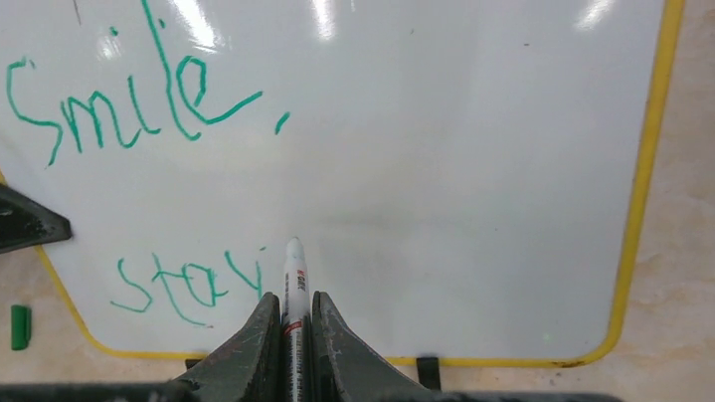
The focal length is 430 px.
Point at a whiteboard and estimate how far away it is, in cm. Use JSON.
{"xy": [415, 133], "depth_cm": 19.6}
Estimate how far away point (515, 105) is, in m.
0.179
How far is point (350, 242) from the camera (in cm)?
23.5
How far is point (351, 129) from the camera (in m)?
0.201
